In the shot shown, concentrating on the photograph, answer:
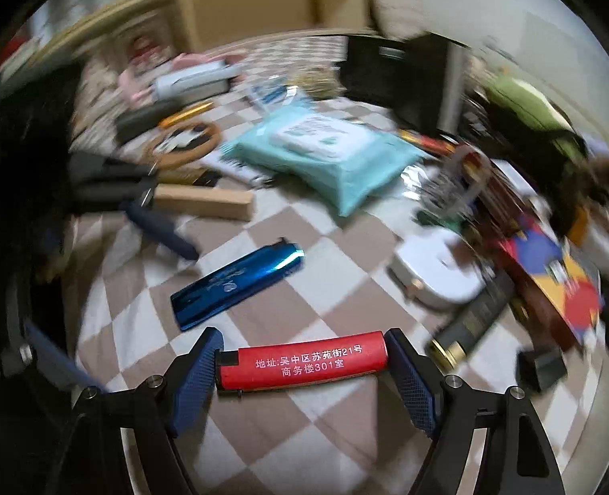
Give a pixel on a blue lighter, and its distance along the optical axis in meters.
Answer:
(237, 281), 0.129 meters

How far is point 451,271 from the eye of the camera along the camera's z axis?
0.12 metres

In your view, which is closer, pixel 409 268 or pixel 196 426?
pixel 196 426

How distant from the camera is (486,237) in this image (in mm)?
124

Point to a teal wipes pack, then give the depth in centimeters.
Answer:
(325, 150), 16.4 centimeters

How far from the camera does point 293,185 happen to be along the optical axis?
0.19 metres

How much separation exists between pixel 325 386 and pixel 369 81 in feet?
1.16

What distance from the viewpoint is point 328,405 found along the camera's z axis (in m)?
0.10

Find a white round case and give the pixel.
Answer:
[437,273]

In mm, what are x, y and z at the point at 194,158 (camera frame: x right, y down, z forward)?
(-107, -89, 215)

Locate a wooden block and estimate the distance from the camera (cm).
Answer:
[203,200], 16.1 cm

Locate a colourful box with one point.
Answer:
[557,282]

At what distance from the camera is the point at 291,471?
75 millimetres

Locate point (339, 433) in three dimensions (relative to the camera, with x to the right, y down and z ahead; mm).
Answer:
(16, 82, 87)

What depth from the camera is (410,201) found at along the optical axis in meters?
0.17

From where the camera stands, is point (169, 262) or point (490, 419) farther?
point (169, 262)

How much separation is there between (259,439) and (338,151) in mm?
177

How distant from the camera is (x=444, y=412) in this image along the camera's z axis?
2.15 inches

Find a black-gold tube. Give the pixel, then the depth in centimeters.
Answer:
[473, 321], 10.6 centimeters

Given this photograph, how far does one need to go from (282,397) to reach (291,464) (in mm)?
34

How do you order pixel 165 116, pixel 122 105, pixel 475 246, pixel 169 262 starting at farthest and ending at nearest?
1. pixel 122 105
2. pixel 165 116
3. pixel 169 262
4. pixel 475 246

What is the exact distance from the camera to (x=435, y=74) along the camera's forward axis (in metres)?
0.18

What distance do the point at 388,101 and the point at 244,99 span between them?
0.20 metres
